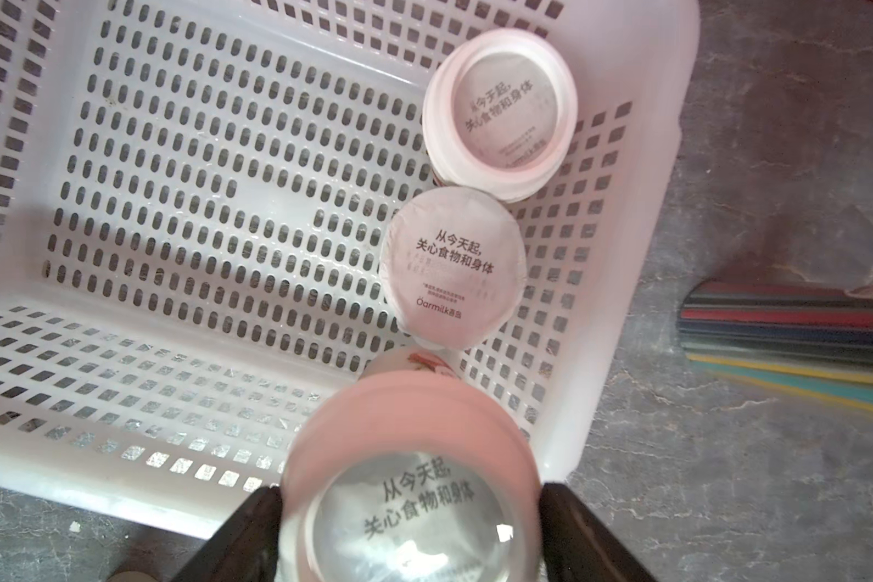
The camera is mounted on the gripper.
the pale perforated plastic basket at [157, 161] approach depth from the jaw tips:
18.3 cm.
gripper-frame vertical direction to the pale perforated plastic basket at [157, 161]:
Up.
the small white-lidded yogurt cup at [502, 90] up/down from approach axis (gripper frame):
9.1 cm up.
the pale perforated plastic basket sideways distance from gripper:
16.0 cm left.
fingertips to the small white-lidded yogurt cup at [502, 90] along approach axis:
13.5 cm.
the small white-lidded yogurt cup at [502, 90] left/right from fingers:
4.4 cm right.
